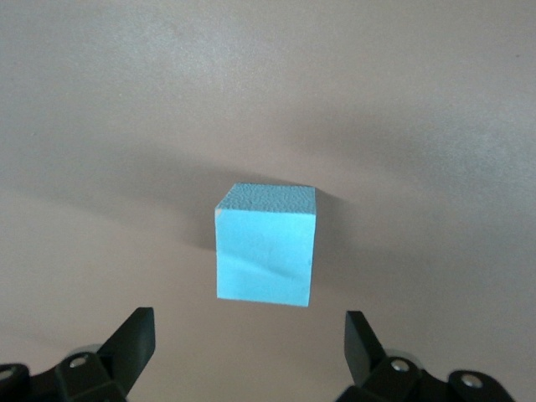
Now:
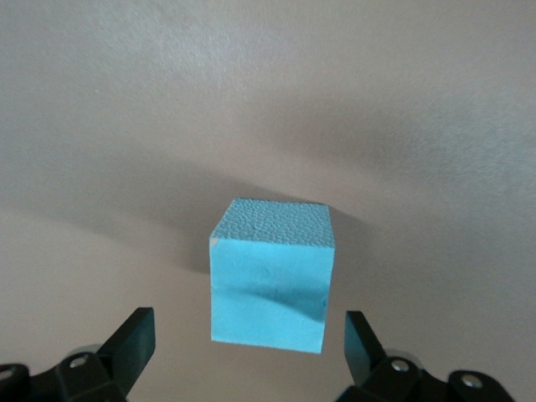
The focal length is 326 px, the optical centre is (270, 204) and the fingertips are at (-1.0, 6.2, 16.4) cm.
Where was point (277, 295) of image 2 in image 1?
[270, 257]
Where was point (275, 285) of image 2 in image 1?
[269, 247]
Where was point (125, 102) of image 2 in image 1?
[143, 103]
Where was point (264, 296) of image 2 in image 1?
[259, 257]
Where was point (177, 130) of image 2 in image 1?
[186, 126]
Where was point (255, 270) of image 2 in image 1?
[252, 235]
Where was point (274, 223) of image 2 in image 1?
[268, 199]
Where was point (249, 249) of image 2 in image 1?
[246, 218]
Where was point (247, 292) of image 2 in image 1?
[246, 255]
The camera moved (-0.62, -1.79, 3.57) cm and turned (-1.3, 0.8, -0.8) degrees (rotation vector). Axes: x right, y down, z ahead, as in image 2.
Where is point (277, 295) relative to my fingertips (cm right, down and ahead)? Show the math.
In image 1: (270, 257)
Lens distortion: small
With the camera's turn undone = (270, 257) rotated by (1.3, -0.8, 0.8) degrees = (265, 249)
Parallax in y = 249 − 295 = -46 px
Pixels from centre = 249 − 204 = 45 px
Depth = (focal length × move down − pixels from centre × move ahead) / parallax = (326 × (-1.79) − 45 × 3.57) / (-46) = (-583.54 − 160.65) / (-46) = -744.19 / (-46) = 16.2 cm
Right of the camera = (x − centre x) × depth / focal length = (277 − 270) × 16.2 / 326 = 0.3 cm
Down from the camera = (y − centre y) × depth / focal length = (295 − 204) × 16.2 / 326 = 4.5 cm
Offset = (right, down, depth) − fingertips = (0.3, 4.5, 16.2) − (-1.0, 6.2, 16.4) = (1.3, -1.7, -0.2) cm
Between the fingers? maybe
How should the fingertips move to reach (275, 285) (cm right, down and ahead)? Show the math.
In image 1: (269, 247)
Lens distortion: small
With the camera's turn undone = (269, 247) rotated by (1.3, -0.8, 0.8) degrees = (264, 239)
Parallax in y = 239 − 285 = -46 px
Pixels from centre = 239 − 204 = 35 px
Depth = (focal length × move down − pixels from centre × move ahead) / parallax = (326 × (-1.79) − 35 × 3.57) / (-46) = (-583.54 − 124.95) / (-46) = -708.49 / (-46) = 15.4 cm
Right of the camera = (x − centre x) × depth / focal length = (275 − 270) × 15.4 / 326 = 0.2 cm
Down from the camera = (y − centre y) × depth / focal length = (285 − 204) × 15.4 / 326 = 3.8 cm
Offset = (right, down, depth) − fingertips = (0.2, 3.8, 15.4) − (-1.0, 6.2, 16.4) = (1.2, -2.4, -1.0) cm
Between the fingers? no
